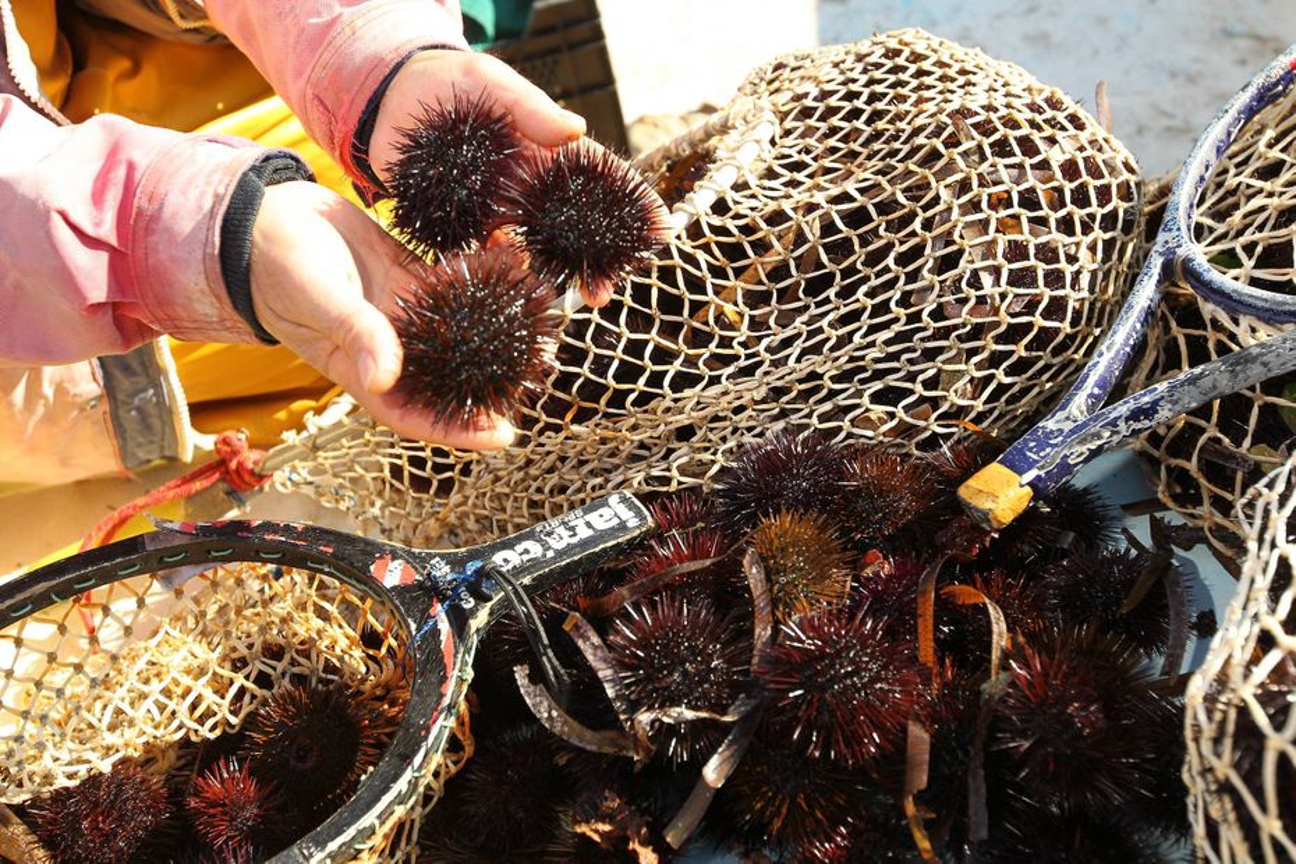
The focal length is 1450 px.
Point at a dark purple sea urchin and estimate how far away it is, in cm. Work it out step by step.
Location: (475, 337)
Opposite edges: (434, 418), (516, 258)
Size in the image = √((516 - 434)² + (418 - 258)²) = 180 px
Actual size ≈ 7.3 cm
Distance from the camera = focal length × actual size / size in the image = 1450 × 7.3 / 180 = 58.8 cm
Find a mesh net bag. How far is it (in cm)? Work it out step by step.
Location: (804, 289)
Opposite edges: (351, 512), (1118, 142)
Size in the image = √((1118 - 351)² + (512 - 142)²) = 852 px
Actual size ≈ 42.2 cm
Distance from the camera = focal length × actual size / size in the image = 1450 × 42.2 / 852 = 71.8 cm
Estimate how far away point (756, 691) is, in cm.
57.8
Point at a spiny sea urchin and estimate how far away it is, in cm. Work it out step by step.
Location: (1082, 719)
Opposite edges: (1034, 633), (1130, 806)
Size in the image = √((1130 - 1034)² + (806 - 633)²) = 198 px
Actual size ≈ 7.7 cm
Distance from the camera = focal length × actual size / size in the image = 1450 × 7.7 / 198 = 56.4 cm
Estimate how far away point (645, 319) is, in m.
0.720
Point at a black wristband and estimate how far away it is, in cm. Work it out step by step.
Location: (244, 226)
Opposite edges: (234, 310), (268, 152)
Size in the image = √((268 - 234)² + (310 - 152)²) = 162 px
Actual size ≈ 7.2 cm
Distance from the camera = focal length × actual size / size in the image = 1450 × 7.2 / 162 = 64.4 cm
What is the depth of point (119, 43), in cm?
91.1
